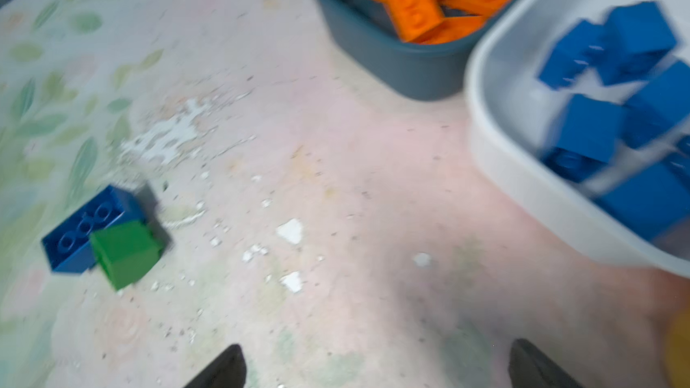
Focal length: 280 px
Suppose the blue lego located at (113, 207) is slid to the right in the camera's view while the gripper stays still. Relative to the gripper, is the blue lego located at (113, 207) moving away from it or toward it?
toward it
If each half of the frame held a separate inventory, which half's inventory, left or right, would be missing the green lego located at (127, 251)?
right
